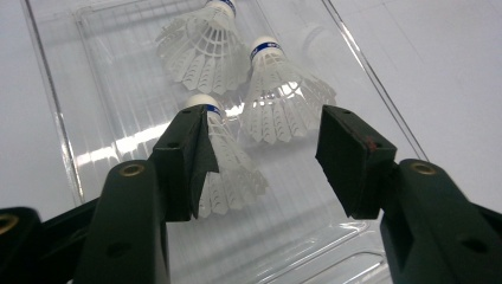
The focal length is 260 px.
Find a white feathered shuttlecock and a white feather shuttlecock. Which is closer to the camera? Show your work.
White feathered shuttlecock: pixel (201, 50), depth ~ 20.6 cm
White feather shuttlecock: pixel (232, 187), depth ~ 18.4 cm
Comparison: 18.4 < 20.6
Closer to the camera: white feather shuttlecock
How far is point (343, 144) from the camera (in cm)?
9.3
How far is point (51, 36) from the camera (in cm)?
20.4
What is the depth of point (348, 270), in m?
0.18
